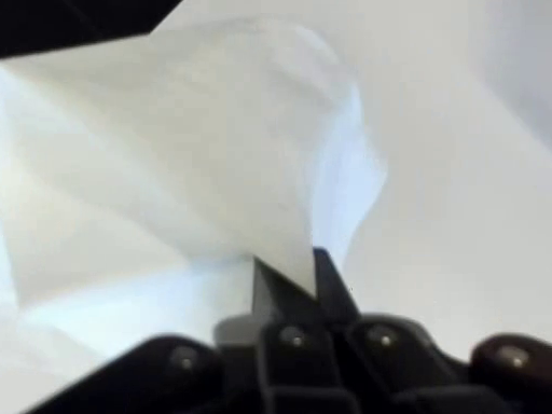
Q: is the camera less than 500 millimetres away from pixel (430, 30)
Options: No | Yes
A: Yes
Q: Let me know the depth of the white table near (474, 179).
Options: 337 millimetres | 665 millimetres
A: 337 millimetres
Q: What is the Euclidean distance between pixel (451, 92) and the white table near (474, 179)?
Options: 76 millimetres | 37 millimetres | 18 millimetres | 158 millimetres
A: 37 millimetres
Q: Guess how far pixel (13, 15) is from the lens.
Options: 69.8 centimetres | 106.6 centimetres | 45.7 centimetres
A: 106.6 centimetres
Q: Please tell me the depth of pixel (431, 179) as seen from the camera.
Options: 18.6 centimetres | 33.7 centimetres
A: 33.7 centimetres
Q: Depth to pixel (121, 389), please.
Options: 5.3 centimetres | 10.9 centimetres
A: 10.9 centimetres
